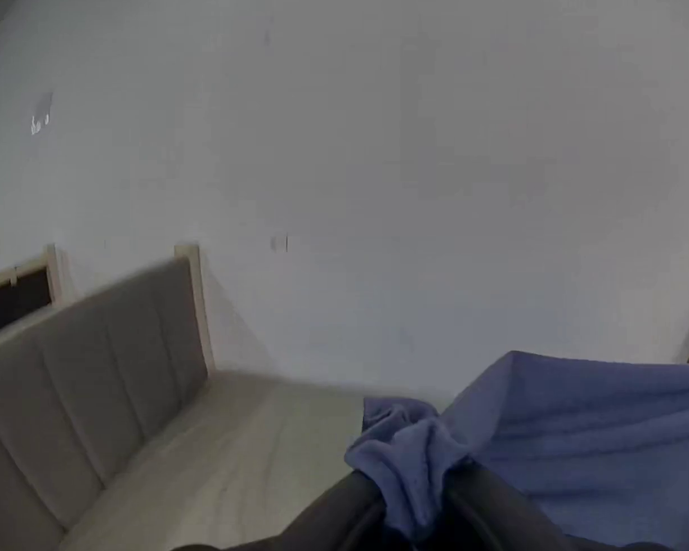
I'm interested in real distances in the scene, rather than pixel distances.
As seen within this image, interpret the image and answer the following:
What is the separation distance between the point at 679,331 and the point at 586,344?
0.349 meters

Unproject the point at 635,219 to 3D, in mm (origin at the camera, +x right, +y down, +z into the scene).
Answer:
(698, -164, 553)

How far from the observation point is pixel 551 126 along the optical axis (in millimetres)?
574

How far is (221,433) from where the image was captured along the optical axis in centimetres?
66.7

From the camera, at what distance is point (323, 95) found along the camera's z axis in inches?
27.50

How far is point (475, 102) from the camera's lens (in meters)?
0.613

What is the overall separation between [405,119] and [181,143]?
625mm

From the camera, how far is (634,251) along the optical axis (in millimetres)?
571

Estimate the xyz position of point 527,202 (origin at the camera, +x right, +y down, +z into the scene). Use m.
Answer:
(0.403, -0.176, 0.633)

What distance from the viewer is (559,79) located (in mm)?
539

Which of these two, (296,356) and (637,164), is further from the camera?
(296,356)

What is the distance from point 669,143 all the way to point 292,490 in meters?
1.189

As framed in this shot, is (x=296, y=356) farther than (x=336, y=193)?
Yes

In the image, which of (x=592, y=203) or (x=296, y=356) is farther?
(x=296, y=356)

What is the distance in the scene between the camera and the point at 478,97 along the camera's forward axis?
608 millimetres

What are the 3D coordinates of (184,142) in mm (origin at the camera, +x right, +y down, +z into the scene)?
(-472, -380, 819)

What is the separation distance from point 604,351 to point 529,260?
14.20 inches

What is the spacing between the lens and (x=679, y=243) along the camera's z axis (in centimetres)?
52.0

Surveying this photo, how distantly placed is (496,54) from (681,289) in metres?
0.808

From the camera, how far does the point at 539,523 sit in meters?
0.046

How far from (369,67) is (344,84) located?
0.070m
